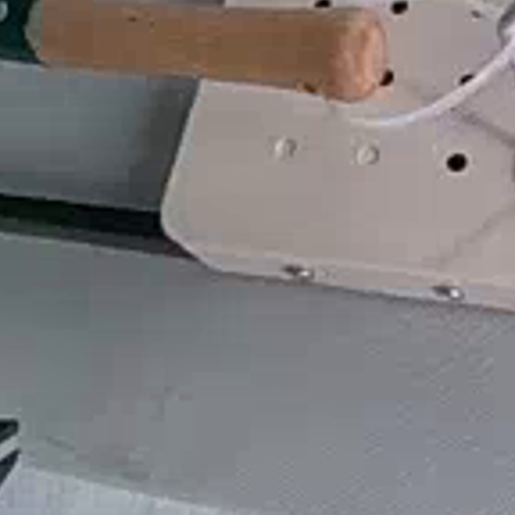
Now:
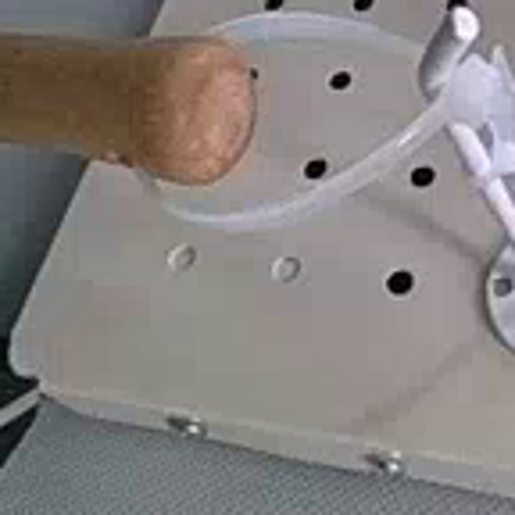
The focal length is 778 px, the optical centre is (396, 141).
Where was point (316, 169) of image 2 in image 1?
[388, 78]
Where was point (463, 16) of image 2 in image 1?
out of view
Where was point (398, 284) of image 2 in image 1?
[455, 163]
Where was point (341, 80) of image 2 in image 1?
[399, 7]
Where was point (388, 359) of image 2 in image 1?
[450, 217]
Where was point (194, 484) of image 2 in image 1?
[303, 314]
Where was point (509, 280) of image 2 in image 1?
out of view
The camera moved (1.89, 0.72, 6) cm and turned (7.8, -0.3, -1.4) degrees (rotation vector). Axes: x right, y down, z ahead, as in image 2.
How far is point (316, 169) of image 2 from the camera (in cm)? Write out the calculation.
In image 1: (388, 78)
Lens distortion: small
Without the rotation = (388, 78) rotated by (-7.8, 0.3, 1.4) degrees = (392, 184)
Disparity in x = 392 - 316 = 76 px
Pixels from centre = 392 - 396 = -4 px
Depth = (focal length × move right - pixels from centre × move ahead) / disparity = (778 × 1.89 - (-4) × 6) / 76 = (1470.42 - (-24)) / 76 = 1494.42 / 76 = 19.7 cm
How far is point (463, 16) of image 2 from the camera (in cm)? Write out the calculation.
In image 1: out of view, so can't triangulate
Estimated depth ≈ 8.7 cm
